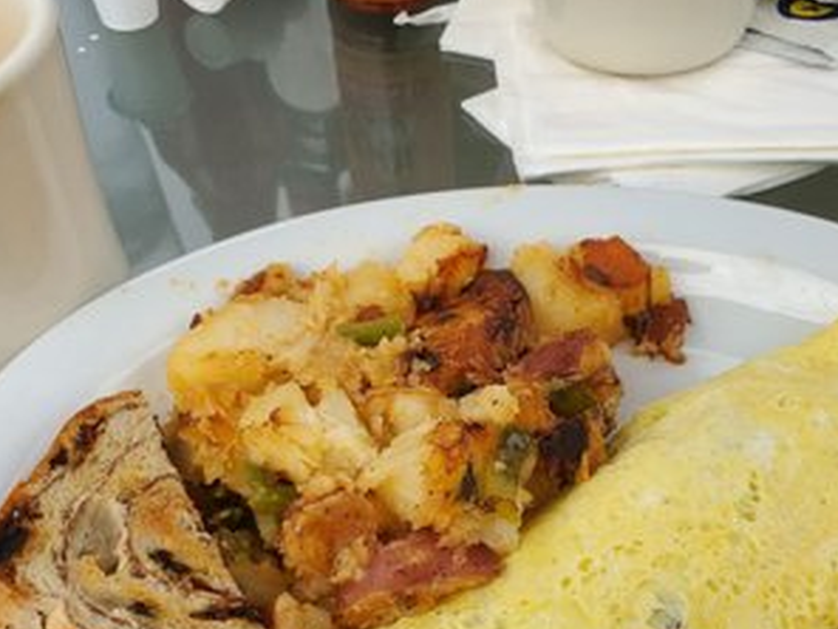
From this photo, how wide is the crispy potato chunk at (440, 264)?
2.2 centimetres
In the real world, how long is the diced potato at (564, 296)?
3.9 centimetres
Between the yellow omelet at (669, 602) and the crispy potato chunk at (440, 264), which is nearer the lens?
The yellow omelet
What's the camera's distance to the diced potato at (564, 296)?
56.4 centimetres
